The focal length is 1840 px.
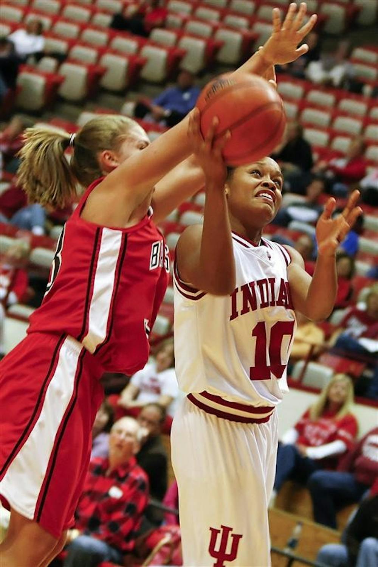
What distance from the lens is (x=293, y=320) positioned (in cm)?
691

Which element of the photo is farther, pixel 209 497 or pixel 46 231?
pixel 46 231

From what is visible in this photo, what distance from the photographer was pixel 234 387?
674 centimetres

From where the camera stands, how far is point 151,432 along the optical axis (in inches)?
499

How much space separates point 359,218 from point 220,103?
13841mm

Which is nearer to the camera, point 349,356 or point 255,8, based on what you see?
point 349,356

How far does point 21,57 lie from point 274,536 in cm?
1538

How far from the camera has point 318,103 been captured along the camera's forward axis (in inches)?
1017

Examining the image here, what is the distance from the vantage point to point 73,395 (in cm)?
634

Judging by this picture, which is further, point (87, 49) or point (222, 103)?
point (87, 49)

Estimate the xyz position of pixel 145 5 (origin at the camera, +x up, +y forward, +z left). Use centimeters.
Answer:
(458, 3030, 71)

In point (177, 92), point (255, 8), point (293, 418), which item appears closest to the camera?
point (293, 418)

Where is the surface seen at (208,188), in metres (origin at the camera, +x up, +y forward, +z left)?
(0.28, 5.51, -0.06)

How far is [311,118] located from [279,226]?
5.75 meters

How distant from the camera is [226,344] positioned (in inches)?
265

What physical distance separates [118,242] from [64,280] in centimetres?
24

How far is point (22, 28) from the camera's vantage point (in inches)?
1085

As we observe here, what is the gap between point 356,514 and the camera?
430 inches

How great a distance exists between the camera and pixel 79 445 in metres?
6.33

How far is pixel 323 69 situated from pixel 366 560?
17.6m

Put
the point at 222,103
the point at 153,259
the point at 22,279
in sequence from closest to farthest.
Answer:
the point at 222,103
the point at 153,259
the point at 22,279

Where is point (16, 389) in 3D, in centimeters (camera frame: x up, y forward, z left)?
(-37, 635, 60)

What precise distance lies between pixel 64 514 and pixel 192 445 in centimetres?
67
